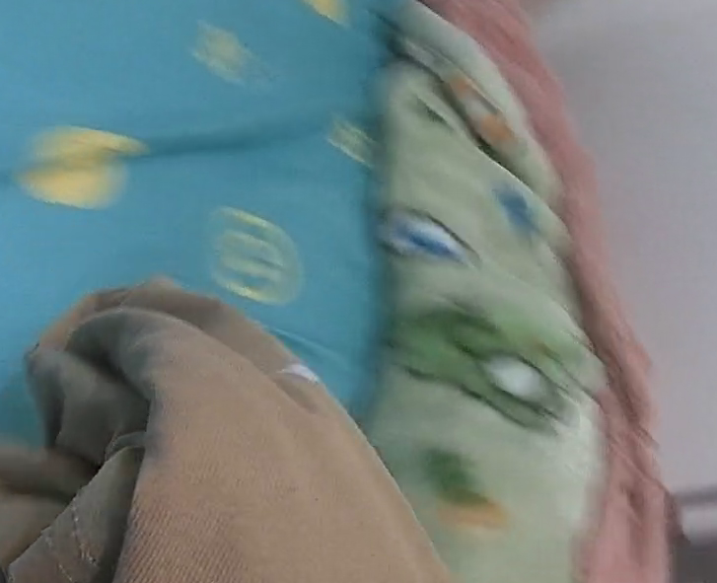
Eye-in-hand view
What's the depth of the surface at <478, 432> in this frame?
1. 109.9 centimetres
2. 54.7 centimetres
2
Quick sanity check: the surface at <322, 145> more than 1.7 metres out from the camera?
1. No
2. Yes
1
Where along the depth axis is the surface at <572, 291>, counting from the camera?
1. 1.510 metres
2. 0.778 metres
2
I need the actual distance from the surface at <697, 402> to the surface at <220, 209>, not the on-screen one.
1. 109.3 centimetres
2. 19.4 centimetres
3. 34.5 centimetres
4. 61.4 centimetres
4
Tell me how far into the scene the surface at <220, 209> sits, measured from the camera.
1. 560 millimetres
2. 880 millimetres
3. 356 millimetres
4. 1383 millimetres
1
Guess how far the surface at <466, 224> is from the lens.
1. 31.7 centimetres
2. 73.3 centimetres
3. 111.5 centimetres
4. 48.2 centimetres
2
